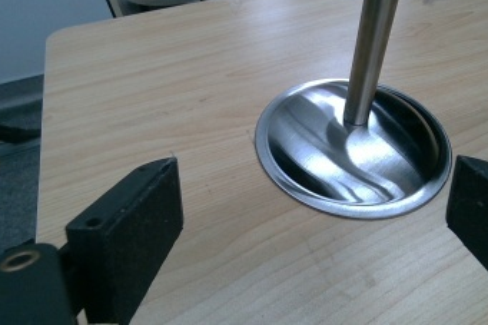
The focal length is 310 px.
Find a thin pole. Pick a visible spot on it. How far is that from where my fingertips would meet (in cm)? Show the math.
Where the fingertips would meet: pixel (307, 173), depth ≈ 11.4 cm
Thin pole: pixel (372, 37), depth ≈ 17.7 cm
Forward = object depth − fingertip depth = 17.7 − 11.4 = 6.3 cm
Right of the fingertips ≈ 4.3 cm
Down from the fingertips ≈ -7.3 cm
Distance = √(forward² + right² + down²) = √(6.3² + 4.3² + (-7.3)²) = 10.6 cm
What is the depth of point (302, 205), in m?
0.203
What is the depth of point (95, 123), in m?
0.256
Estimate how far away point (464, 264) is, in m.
0.175
